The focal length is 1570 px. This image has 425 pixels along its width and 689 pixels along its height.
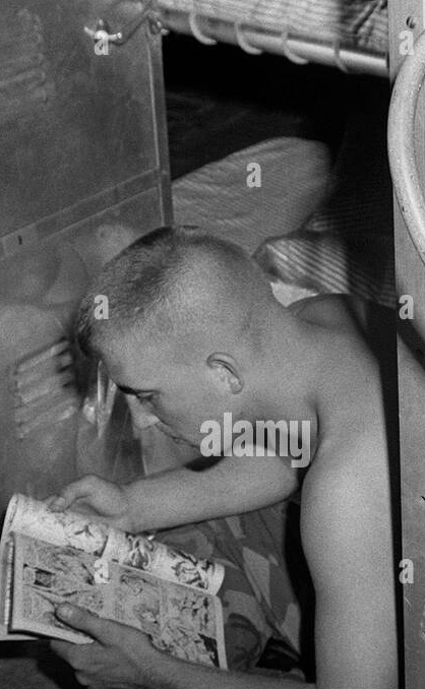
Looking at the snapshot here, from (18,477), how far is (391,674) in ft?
3.02

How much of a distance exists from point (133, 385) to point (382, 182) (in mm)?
1155

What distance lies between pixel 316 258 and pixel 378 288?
0.15 meters

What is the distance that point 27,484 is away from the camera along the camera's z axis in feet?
8.33

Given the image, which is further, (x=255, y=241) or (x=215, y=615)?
(x=255, y=241)

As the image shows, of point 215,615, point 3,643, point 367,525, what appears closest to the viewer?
point 367,525

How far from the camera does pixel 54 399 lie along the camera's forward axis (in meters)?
2.53

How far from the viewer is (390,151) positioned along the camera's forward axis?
123cm

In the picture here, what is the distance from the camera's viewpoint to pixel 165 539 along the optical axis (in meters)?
2.26

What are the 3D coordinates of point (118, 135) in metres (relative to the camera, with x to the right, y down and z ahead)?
(-0.15, -0.33, 2.52)

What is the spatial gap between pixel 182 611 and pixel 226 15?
859 mm

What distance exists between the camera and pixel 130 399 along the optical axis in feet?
7.09

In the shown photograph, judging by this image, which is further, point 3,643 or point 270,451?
point 3,643

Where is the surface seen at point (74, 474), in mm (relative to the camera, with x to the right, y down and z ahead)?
(-231, 217, 2629)

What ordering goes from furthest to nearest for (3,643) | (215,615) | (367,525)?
(3,643), (215,615), (367,525)

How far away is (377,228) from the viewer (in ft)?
8.87

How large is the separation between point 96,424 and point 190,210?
0.52m

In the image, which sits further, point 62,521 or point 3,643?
point 3,643

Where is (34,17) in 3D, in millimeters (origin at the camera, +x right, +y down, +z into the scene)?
(-254, -465, 2306)

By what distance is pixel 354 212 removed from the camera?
2.78 m

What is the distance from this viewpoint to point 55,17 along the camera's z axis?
92.2 inches

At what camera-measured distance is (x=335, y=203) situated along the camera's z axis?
9.35 ft

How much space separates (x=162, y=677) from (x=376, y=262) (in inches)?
36.6
